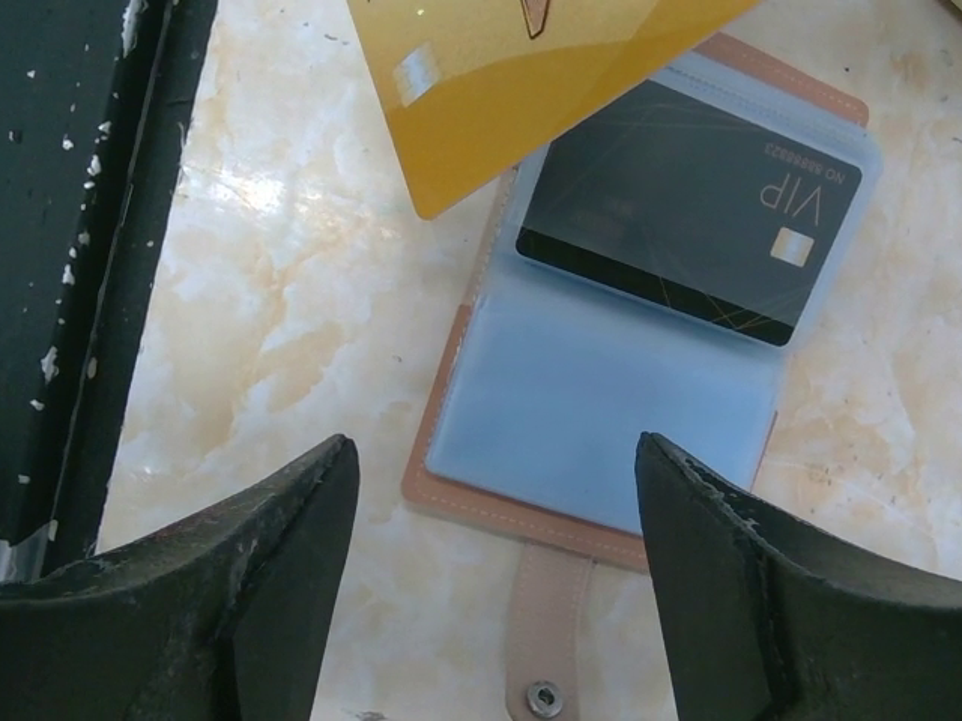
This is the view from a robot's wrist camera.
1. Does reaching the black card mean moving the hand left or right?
That's right.
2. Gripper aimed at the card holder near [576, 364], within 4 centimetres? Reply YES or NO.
YES
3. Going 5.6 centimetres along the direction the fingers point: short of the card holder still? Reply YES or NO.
NO
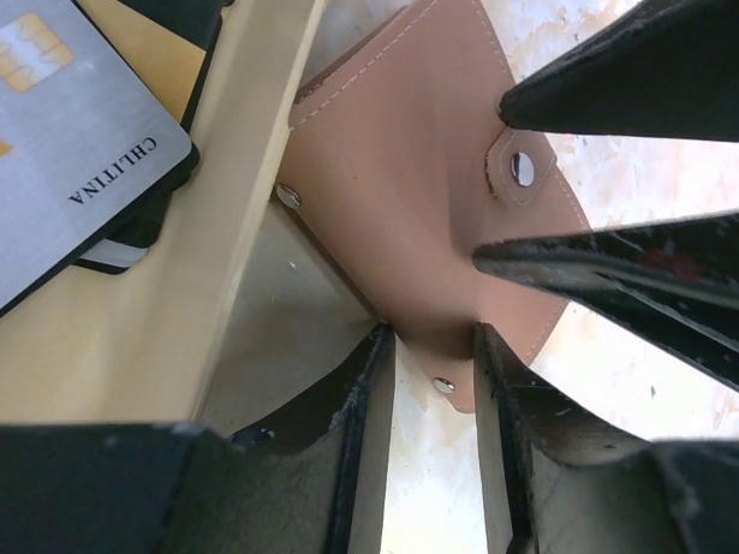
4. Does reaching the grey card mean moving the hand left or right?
That's left.
